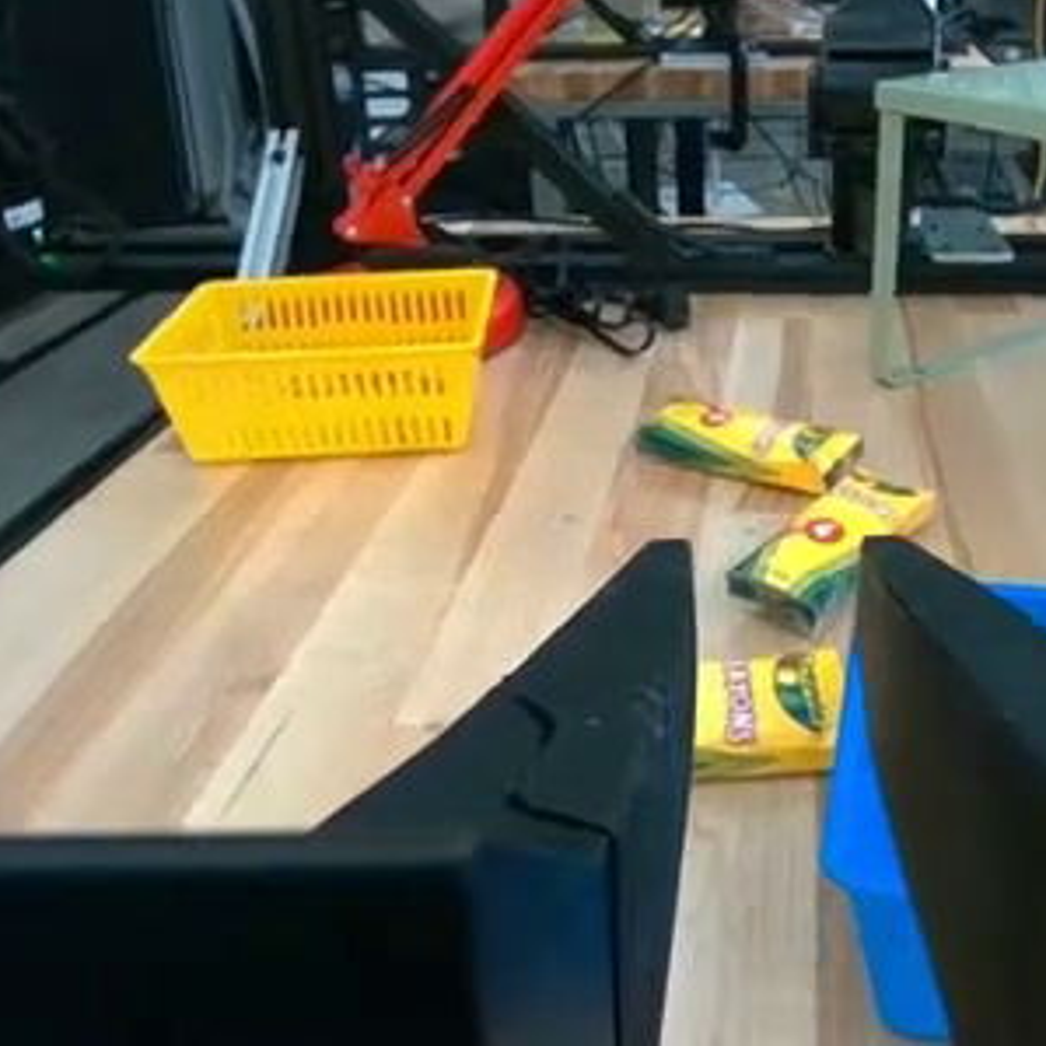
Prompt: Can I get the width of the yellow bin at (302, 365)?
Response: 0.146 m

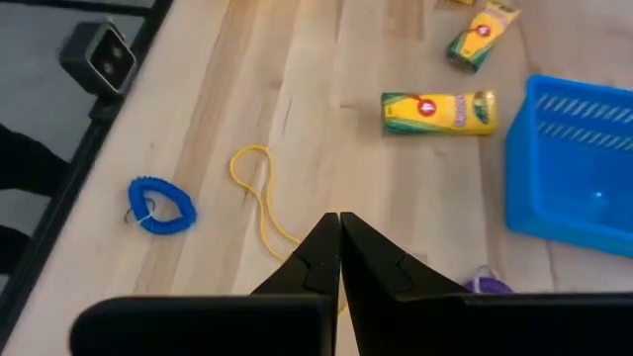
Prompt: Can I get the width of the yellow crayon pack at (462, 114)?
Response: 0.031 m

